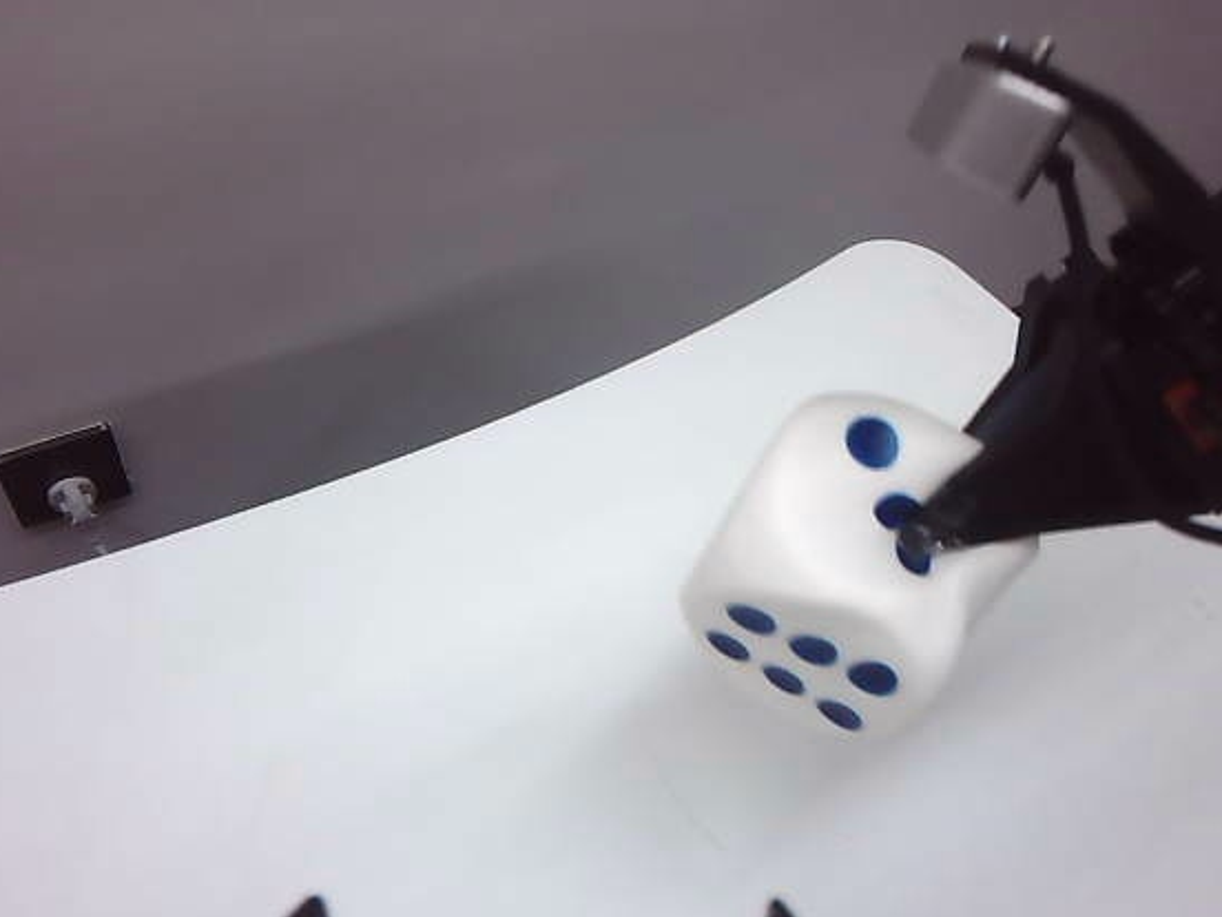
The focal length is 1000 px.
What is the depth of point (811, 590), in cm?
27.3
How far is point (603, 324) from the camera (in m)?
1.052
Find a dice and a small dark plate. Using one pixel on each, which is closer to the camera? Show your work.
Dice: at (833, 585), depth: about 27.2 cm
Small dark plate: at (60, 470), depth: about 79.3 cm
Depths: 27.2 < 79.3
Closer to the camera: dice
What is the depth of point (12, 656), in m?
0.389
